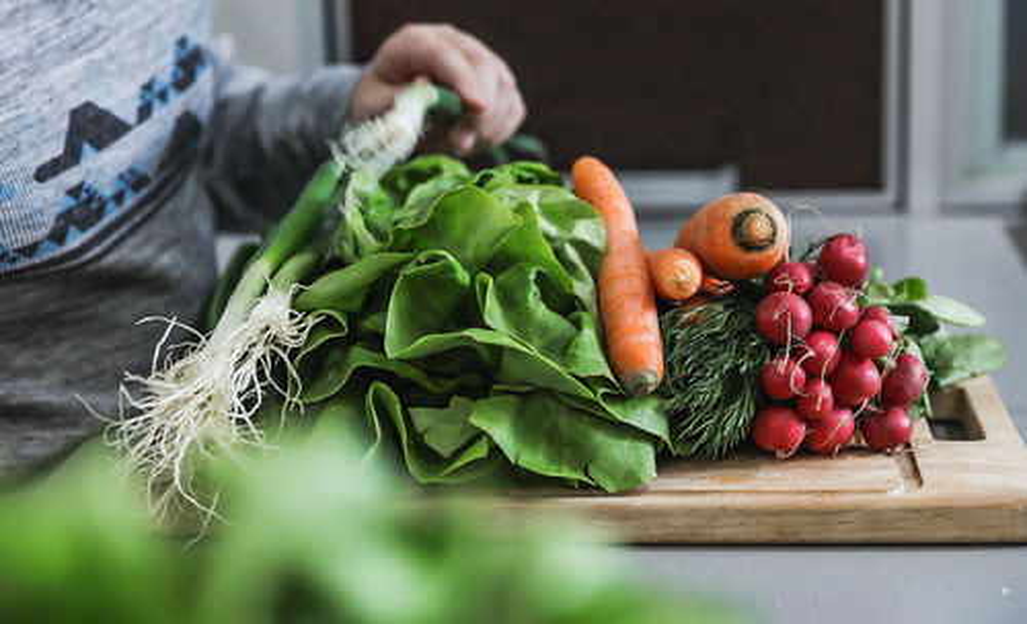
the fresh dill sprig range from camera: 986 mm
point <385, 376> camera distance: 1013 mm
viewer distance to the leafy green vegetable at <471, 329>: 964 mm
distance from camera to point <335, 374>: 1000 mm
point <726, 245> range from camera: 1003 mm
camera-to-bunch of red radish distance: 983 mm
